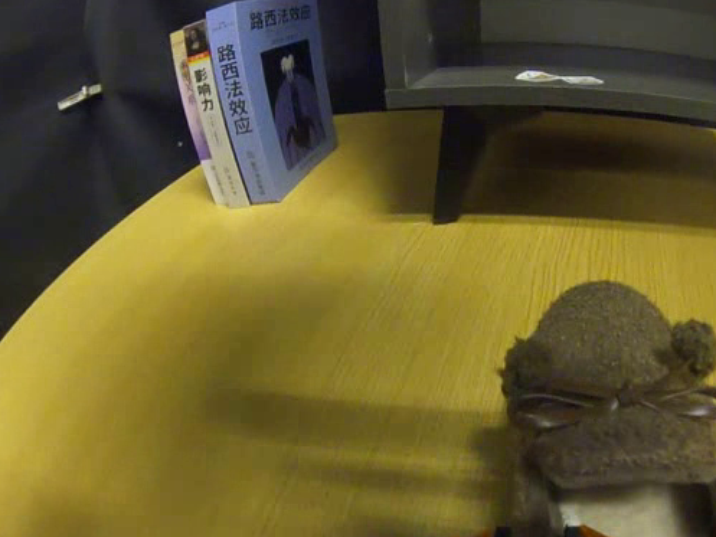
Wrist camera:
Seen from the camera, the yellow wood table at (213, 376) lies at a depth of 29.3 cm.
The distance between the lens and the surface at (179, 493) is 22.7 cm.
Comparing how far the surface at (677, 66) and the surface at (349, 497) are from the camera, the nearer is the surface at (349, 497).
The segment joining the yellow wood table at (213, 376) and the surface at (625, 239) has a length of 29.9 cm.
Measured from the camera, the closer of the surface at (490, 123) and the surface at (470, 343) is the surface at (470, 343).
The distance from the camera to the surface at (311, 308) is 31.8 cm.
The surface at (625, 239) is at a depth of 29.3 cm.
